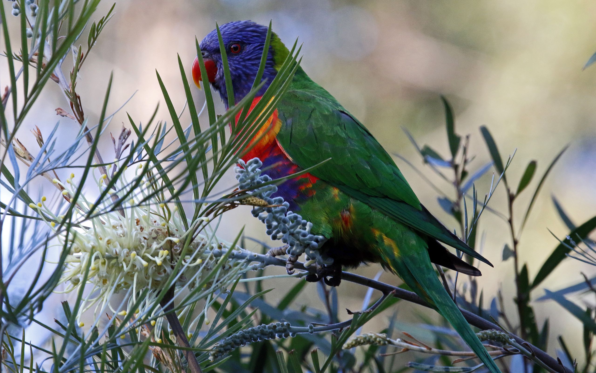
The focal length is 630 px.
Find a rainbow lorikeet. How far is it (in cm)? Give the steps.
Pixel: (343, 181)
Endpoints: (214, 30), (497, 372)
Apparent span = √((497 - 214)² + (372 - 30)²) = 444 px
Physical span ≈ 26.0 cm
Distance = focal length × physical span / apparent span = 630 × 26.0 / 444 = 36.9 cm
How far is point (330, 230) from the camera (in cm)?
34.7
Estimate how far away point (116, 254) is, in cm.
22.5
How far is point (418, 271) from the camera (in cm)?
33.9
